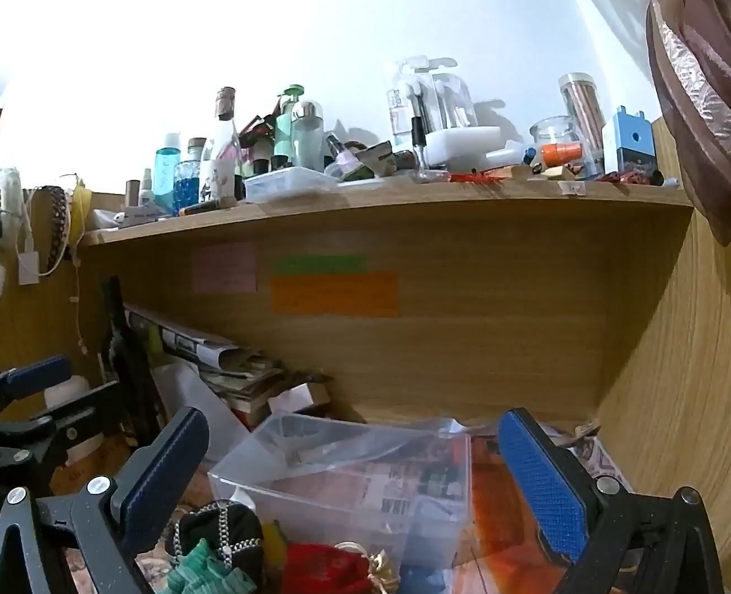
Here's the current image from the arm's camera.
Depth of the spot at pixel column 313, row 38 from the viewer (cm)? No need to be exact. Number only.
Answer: 49
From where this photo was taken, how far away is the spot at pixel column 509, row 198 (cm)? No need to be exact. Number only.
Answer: 24
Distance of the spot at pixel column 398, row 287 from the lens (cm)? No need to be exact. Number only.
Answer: 49
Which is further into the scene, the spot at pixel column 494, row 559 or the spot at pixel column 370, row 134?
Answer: spot at pixel column 370, row 134
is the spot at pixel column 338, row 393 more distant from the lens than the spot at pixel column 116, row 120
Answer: no
